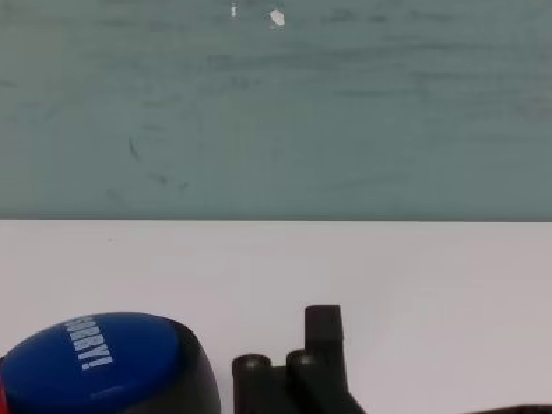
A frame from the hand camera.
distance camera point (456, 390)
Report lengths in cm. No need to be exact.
Approximately 33 centimetres.
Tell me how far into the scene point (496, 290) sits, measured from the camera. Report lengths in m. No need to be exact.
0.40 metres or so.
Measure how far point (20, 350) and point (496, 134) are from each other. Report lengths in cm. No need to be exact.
Around 28 centimetres, point to point.
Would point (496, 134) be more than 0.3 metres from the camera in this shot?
Yes
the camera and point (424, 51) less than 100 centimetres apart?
Yes
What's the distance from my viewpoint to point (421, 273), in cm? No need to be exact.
43 centimetres from the camera.
